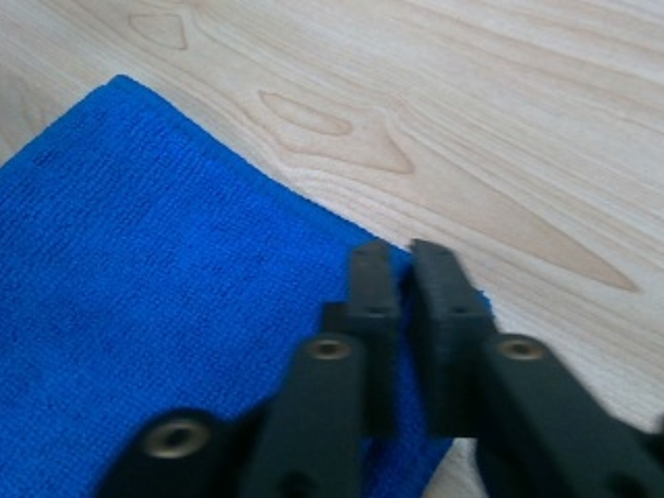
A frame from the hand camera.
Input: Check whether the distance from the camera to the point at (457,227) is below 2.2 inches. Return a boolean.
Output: False
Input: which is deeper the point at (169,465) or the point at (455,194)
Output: The point at (455,194).
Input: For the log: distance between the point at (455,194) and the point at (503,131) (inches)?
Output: 1.1 inches.
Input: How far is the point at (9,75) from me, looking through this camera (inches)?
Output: 6.9 inches.
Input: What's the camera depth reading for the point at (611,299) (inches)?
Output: 4.7 inches.
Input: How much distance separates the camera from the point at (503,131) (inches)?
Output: 5.6 inches.
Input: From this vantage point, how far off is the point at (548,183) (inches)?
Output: 5.3 inches.
